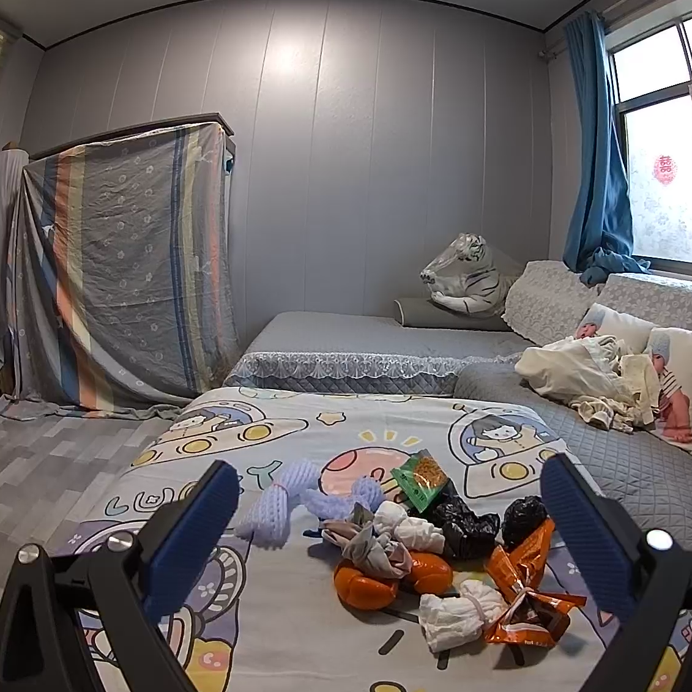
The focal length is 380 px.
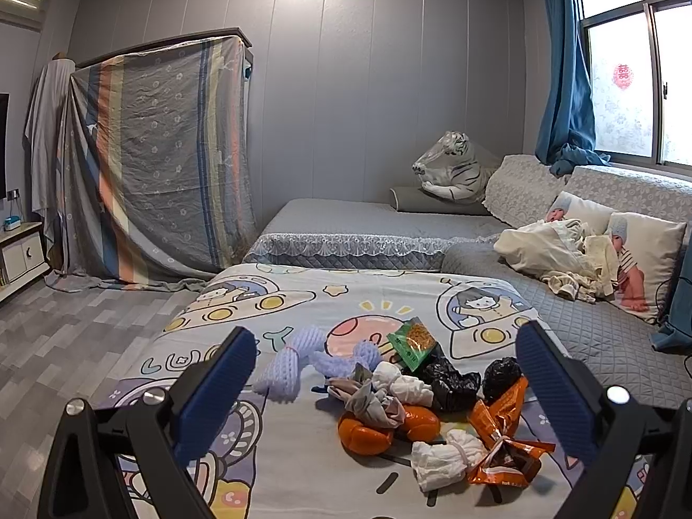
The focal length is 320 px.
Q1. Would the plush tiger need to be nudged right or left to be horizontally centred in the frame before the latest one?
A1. Left

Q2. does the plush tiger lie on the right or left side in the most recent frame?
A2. Right

